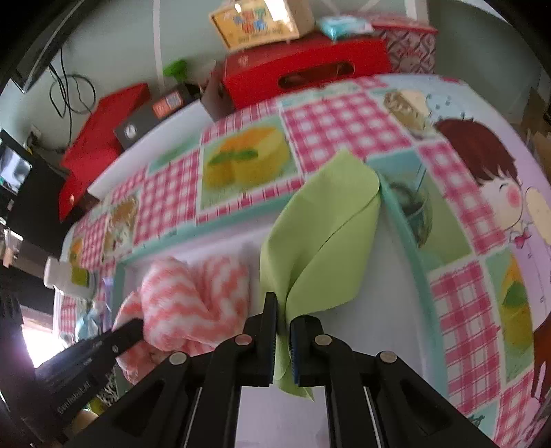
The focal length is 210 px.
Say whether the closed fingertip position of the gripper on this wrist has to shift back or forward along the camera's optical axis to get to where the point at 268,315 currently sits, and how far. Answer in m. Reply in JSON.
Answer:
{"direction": "back", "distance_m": 0.032}

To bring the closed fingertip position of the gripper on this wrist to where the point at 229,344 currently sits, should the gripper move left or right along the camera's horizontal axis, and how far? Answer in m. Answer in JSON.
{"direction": "left", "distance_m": 0.021}

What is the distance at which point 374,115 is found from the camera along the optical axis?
194mm

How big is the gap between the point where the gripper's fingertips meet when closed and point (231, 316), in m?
0.04

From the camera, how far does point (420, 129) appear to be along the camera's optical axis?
0.554 ft

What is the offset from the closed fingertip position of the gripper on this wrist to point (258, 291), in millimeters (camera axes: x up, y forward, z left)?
(0, 28, 17)

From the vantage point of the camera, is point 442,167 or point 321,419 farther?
point 442,167

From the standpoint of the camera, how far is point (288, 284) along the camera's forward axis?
4.70 inches

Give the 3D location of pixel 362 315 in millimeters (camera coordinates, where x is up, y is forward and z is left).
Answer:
(-49, 130, -57)

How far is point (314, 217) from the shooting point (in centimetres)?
13.1

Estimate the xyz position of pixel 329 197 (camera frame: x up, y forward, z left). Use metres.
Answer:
(0.029, 0.131, -0.032)

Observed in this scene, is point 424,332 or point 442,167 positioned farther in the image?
point 442,167

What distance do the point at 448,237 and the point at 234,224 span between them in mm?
177

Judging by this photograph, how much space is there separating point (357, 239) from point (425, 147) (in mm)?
146

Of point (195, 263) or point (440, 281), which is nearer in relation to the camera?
point (440, 281)

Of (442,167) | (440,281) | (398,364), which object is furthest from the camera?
(442,167)

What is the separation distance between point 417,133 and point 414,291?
6.54 inches

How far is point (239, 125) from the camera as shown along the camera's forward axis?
10.11 inches

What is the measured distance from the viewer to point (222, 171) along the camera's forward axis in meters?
0.23

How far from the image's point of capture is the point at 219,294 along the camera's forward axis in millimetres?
144

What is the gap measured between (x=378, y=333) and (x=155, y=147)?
453mm

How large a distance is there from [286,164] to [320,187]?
0.08m

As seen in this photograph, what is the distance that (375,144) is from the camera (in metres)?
0.18

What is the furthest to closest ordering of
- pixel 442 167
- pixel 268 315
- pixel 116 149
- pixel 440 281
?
1. pixel 116 149
2. pixel 442 167
3. pixel 440 281
4. pixel 268 315

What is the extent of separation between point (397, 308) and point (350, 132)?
17.7 cm

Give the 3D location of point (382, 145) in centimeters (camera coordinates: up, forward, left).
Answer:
(9.7, 17.7, -10.2)

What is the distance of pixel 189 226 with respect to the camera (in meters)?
0.22
